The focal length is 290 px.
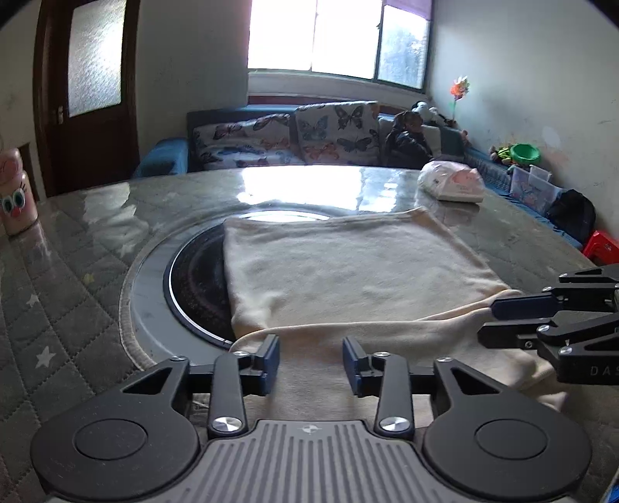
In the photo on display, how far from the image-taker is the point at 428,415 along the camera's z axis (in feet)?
0.470

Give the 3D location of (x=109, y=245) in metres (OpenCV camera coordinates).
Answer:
(-0.250, -0.033, 0.293)

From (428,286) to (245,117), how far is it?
5.815ft

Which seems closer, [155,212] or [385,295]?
[385,295]

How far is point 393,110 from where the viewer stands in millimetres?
2417

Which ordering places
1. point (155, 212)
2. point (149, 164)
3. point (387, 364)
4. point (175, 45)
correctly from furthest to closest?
point (175, 45), point (149, 164), point (155, 212), point (387, 364)

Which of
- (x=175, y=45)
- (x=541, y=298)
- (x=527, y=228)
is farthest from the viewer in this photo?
(x=175, y=45)

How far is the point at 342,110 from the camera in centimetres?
171.0

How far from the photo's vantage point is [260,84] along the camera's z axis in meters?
2.073

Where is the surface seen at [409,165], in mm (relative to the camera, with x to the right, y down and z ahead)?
(638, -697, 1703)

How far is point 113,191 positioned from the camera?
43.8 cm

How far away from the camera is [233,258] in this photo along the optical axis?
27.9 cm

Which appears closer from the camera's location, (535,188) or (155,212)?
(155,212)

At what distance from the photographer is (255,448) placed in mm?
52

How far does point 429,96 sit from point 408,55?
21.15 inches

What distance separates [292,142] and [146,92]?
1073mm

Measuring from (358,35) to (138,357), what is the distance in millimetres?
3186

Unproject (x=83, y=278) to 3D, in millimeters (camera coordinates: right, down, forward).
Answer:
(-245, 7, 239)

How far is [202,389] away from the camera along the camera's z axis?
9.3 cm

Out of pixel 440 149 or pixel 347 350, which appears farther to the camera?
pixel 440 149

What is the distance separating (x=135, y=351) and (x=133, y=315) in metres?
0.043

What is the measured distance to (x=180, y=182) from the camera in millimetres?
476

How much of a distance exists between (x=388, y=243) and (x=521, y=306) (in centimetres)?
17.8
